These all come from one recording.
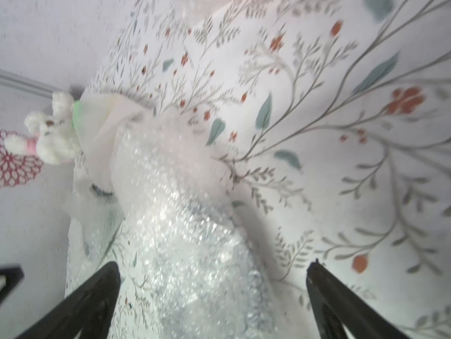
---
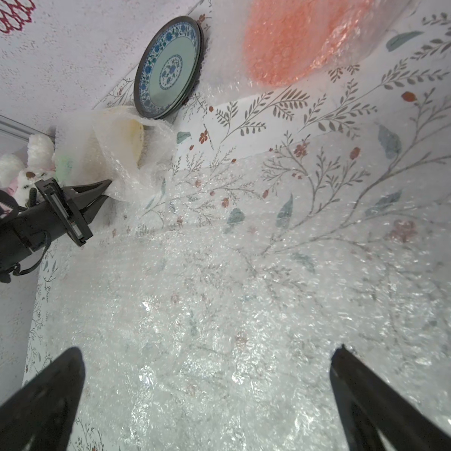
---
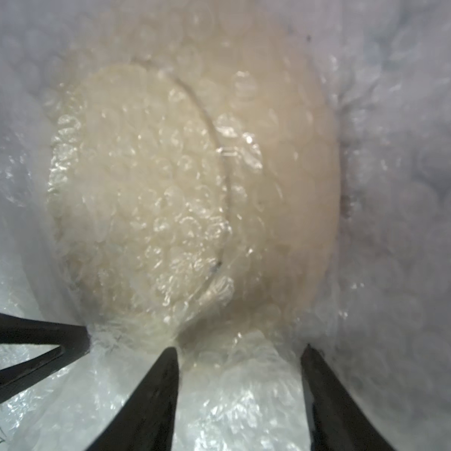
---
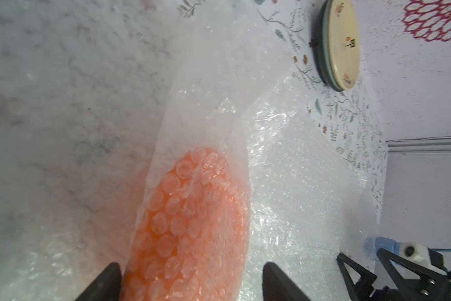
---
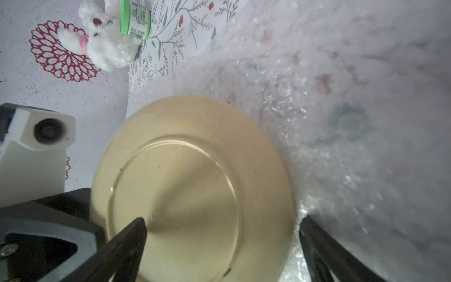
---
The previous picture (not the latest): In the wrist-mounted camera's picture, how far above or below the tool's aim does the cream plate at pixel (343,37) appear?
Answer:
Up by 11.1cm.
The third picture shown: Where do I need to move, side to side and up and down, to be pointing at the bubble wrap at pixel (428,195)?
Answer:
Right by 5.6cm, up by 6.1cm.
